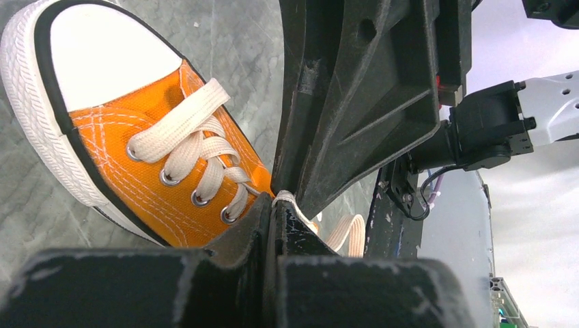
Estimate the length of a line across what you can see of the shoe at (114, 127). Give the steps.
Physical size ≈ 8.0 cm
Endpoints: (57, 177), (189, 63)
Size in the image = sqrt((189 - 57)^2 + (177 - 63)^2) = 174 px
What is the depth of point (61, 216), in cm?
13.2
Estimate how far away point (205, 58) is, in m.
0.21
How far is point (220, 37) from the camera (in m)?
0.22
